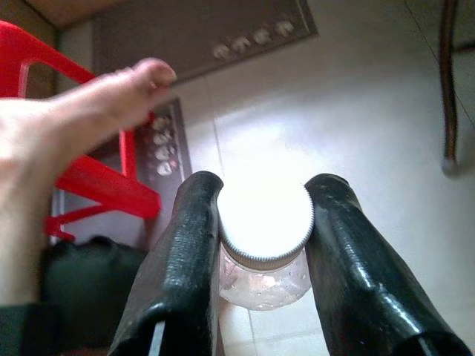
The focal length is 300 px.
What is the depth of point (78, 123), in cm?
29.9
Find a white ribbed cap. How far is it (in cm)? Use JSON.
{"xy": [266, 214], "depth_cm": 8.1}
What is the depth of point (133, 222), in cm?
87.6
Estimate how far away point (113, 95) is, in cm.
30.2
